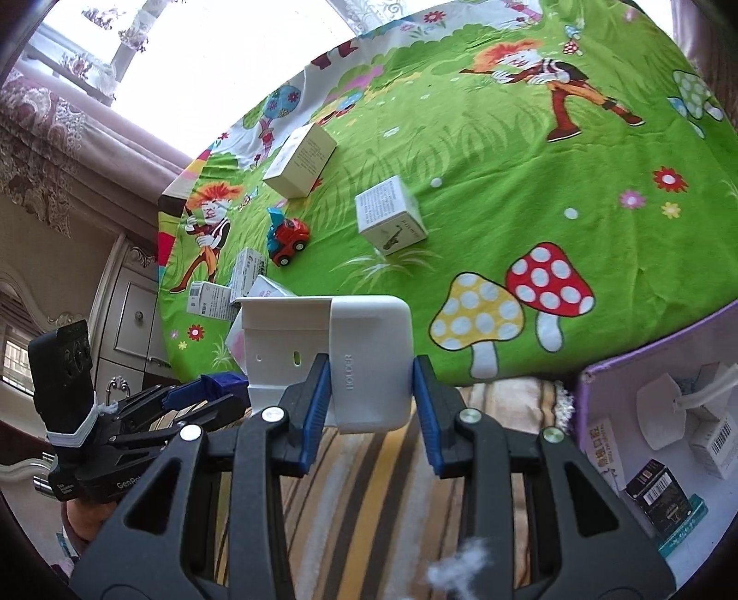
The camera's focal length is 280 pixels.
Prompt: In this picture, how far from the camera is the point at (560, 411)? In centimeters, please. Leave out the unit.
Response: 12.6

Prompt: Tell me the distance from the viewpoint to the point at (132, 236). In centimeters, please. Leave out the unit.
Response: 61.0

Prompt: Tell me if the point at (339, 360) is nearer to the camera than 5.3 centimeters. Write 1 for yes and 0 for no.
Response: 0

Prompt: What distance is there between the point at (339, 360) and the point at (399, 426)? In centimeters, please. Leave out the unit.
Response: 4.0

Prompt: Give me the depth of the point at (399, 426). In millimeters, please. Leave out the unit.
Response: 115

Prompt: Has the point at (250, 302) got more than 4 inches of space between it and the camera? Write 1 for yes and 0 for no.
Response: 1

